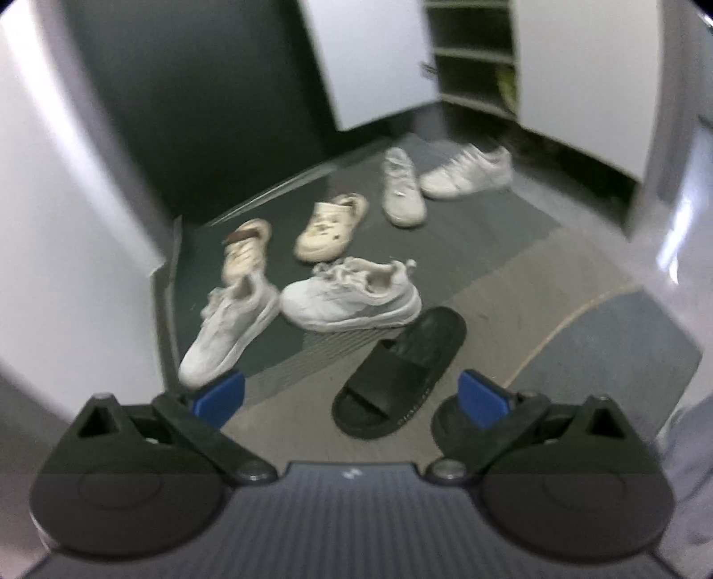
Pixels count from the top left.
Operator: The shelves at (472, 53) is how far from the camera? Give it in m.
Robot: The shelves at (472, 53) sits about 0.715 m away.
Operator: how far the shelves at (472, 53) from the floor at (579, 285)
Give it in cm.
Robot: Roughly 70.1 cm.
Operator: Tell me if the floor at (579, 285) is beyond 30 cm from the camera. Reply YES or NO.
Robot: YES
